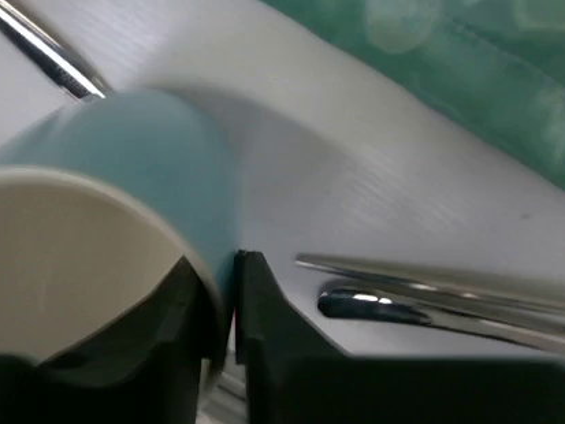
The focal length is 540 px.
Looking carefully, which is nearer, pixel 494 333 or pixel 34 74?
pixel 34 74

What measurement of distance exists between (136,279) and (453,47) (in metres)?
0.129

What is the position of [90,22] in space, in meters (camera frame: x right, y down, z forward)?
(-0.072, -0.071, 0.195)

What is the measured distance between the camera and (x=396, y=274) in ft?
0.743

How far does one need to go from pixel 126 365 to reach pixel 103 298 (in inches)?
4.39

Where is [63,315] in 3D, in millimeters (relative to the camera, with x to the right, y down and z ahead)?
(-69, 33, 166)

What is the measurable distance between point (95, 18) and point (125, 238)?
0.276 ft

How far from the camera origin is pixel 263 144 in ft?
0.681

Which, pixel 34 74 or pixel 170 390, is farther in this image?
pixel 34 74

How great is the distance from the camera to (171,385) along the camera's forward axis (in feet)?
0.245

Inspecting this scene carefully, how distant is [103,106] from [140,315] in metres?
0.114

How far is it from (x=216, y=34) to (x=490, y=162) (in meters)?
0.108

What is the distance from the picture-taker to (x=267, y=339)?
8.5cm

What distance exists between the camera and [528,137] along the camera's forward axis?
7.19 inches

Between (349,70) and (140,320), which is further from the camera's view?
(349,70)

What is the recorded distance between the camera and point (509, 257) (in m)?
0.213

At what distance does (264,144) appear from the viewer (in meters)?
0.208

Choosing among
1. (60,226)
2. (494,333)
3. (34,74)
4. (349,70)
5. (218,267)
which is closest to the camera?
(218,267)

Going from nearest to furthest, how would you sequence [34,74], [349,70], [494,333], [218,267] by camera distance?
[218,267], [349,70], [34,74], [494,333]

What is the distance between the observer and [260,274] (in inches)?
4.86

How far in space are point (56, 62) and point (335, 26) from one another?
0.111 meters

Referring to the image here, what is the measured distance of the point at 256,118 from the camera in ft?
0.665

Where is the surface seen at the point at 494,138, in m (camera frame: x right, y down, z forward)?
(0.072, -0.025, 0.186)
